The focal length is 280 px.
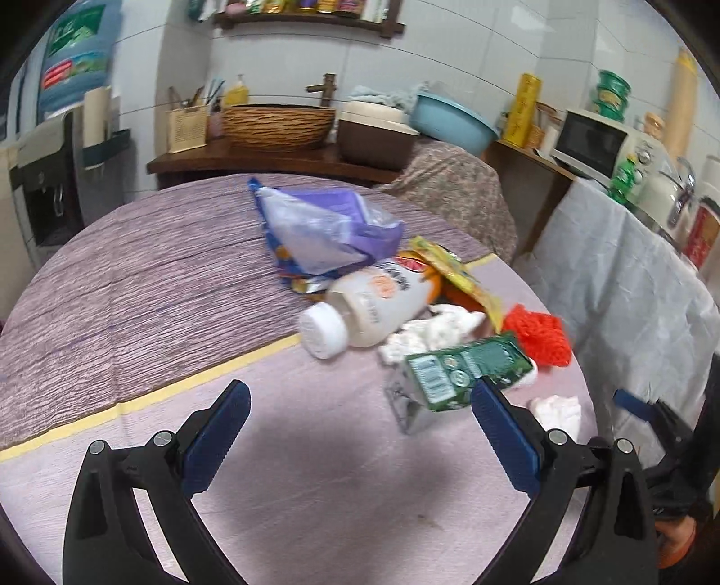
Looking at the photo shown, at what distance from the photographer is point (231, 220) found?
0.347 m

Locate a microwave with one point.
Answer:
[598, 140]

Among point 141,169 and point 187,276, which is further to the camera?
point 141,169

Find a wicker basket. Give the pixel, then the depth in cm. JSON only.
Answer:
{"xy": [279, 124], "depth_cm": 62.2}

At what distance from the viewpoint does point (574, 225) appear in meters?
0.584

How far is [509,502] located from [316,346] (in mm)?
194

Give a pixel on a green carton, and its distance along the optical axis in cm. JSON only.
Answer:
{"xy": [467, 374], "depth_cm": 17.0}

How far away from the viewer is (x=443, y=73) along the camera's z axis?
2.755 ft

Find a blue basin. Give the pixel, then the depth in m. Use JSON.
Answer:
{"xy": [449, 119], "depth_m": 0.697}

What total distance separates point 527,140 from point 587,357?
0.906m

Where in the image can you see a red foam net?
[537, 335]

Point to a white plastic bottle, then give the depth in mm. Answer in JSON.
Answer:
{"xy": [360, 311], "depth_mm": 195}

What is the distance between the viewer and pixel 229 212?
1.195 ft

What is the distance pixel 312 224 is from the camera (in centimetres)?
17.9

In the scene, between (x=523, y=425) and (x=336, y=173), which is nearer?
(x=523, y=425)

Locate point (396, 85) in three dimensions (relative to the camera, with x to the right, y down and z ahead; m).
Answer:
(0.146, -0.900, 0.879)

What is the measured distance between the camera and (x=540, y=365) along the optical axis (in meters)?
0.262

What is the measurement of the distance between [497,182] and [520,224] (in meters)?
0.383

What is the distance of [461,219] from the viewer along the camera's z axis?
824mm

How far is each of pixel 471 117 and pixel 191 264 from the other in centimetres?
85.5

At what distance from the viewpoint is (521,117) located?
2.635 feet

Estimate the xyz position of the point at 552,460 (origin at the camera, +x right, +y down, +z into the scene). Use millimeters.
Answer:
(54, 45, 55)

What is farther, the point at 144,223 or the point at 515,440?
the point at 144,223
